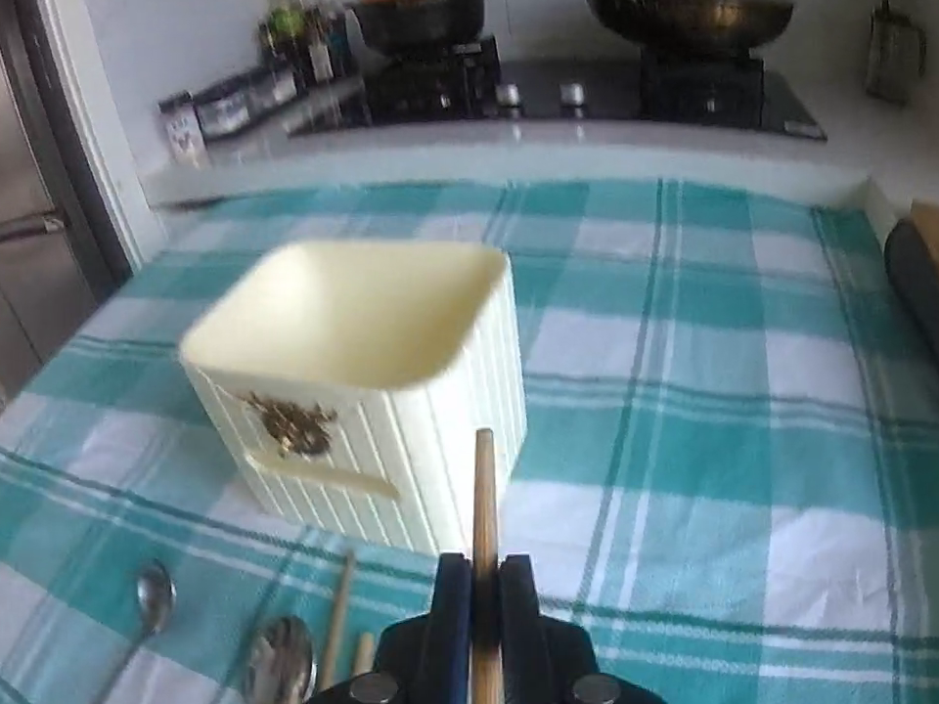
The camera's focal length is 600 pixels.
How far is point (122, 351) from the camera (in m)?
0.542
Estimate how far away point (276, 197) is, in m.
0.761
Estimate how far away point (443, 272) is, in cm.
34.3
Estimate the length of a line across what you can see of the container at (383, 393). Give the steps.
Physical size ~ 17.8 cm
Edge pixels: (352, 242), (352, 536)
Apparent size = 536 - 242 = 294 px
